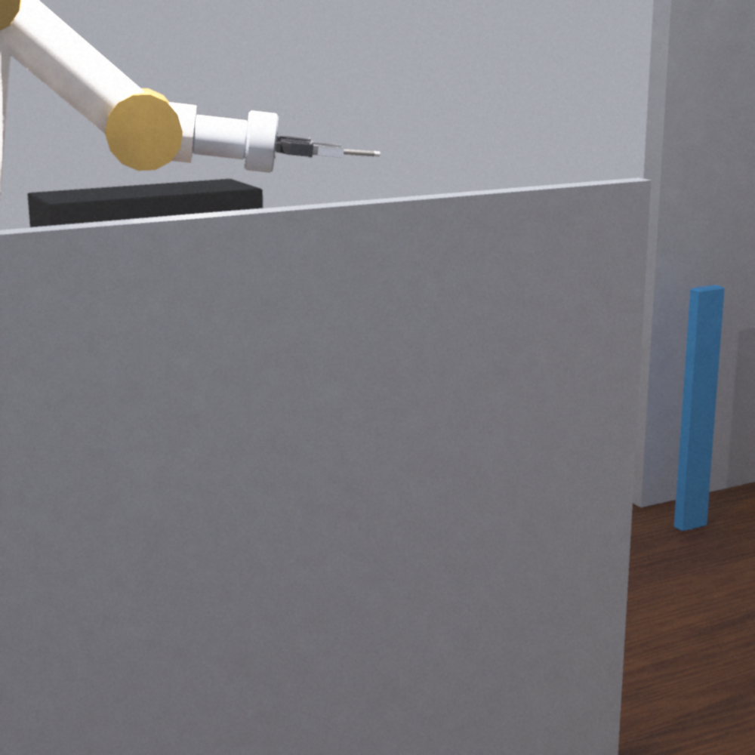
**Question:** Where along the depth axis is point [152, 159], counting from the camera in metres? Answer in JSON.
**Answer:** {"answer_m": 1.76}

**Question:** Say which is nearer to the lens: point [34, 546] or point [719, 466]. Answer in JSON.
**Answer:** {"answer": "point [34, 546]"}

**Question:** Which would the camera see as farther away: point [160, 189] or point [137, 136]? Answer in JSON.
**Answer:** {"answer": "point [160, 189]"}

**Question:** Point [167, 140] further away than point [205, 183]? Answer in JSON.
**Answer:** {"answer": false}

